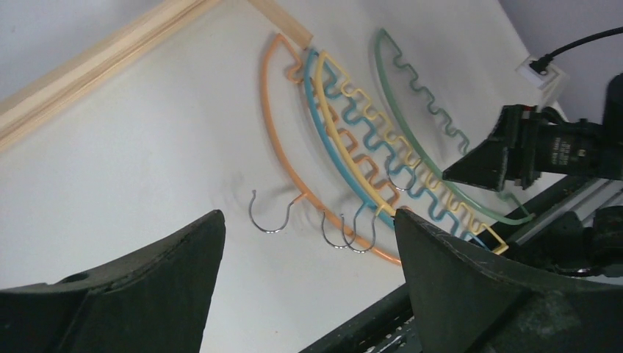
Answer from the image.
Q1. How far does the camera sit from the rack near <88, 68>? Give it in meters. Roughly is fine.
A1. Somewhere near 0.33 meters.

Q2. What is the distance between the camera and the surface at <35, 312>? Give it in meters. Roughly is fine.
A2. The depth is 0.05 meters.

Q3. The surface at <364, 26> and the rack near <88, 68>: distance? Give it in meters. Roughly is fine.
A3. Around 0.41 meters, point to point.

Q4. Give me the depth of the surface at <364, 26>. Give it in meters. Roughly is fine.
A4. Roughly 0.53 meters.

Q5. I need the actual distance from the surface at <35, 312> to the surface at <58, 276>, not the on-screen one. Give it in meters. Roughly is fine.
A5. The distance is about 0.33 meters.

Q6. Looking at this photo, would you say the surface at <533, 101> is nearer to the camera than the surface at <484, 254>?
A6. no

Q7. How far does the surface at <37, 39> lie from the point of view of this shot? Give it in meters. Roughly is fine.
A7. About 0.35 meters from the camera.

